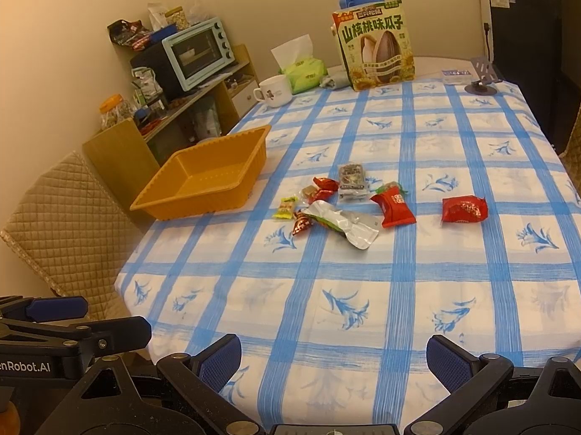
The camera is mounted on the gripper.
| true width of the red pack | 36 mm. |
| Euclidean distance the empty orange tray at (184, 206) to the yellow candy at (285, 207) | 208 mm. |
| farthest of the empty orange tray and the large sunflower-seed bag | The large sunflower-seed bag. |
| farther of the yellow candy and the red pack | The yellow candy. |
